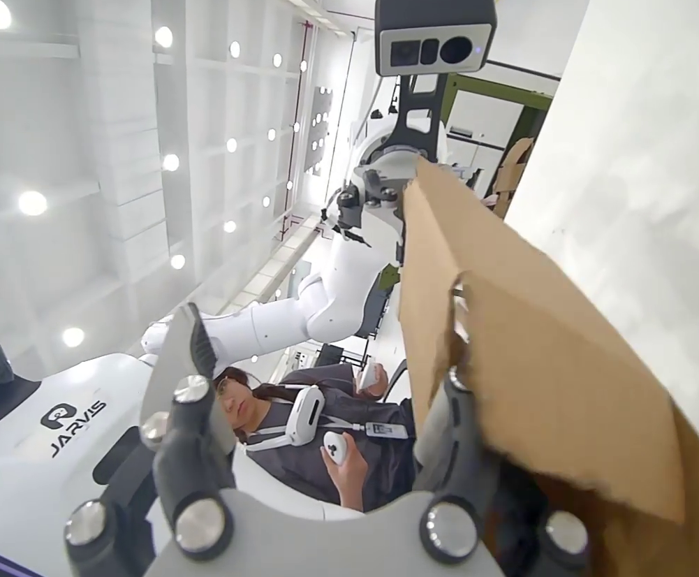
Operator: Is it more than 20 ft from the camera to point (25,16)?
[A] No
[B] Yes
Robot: A
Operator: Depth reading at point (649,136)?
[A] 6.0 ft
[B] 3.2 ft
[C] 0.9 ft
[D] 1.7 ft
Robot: C
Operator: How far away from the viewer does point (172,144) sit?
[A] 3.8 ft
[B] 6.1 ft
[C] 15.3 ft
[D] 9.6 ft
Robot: C
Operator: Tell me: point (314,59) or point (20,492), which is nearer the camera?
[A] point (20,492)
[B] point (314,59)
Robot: A
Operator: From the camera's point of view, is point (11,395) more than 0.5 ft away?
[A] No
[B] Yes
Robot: B
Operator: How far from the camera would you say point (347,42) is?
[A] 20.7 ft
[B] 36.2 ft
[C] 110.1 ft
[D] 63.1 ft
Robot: A
